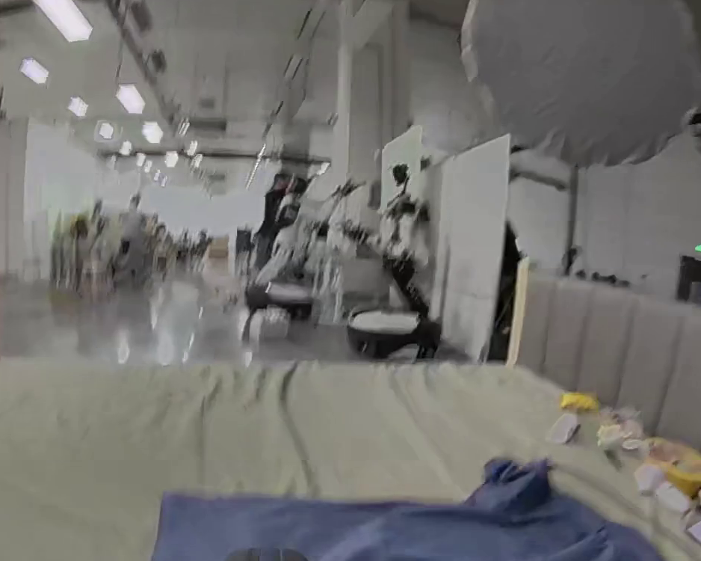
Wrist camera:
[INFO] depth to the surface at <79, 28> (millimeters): 3799
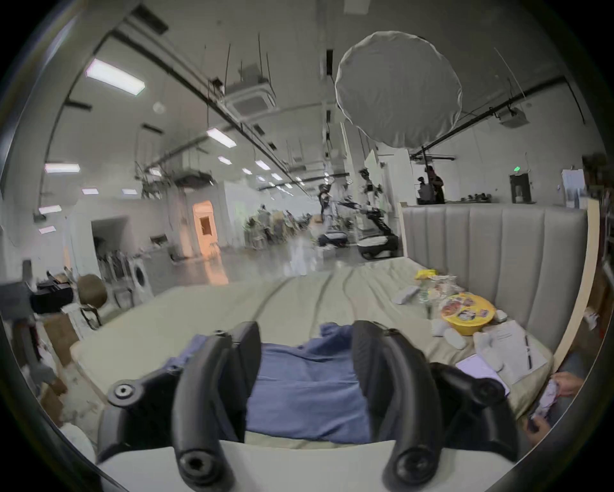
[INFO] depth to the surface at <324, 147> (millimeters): 7561
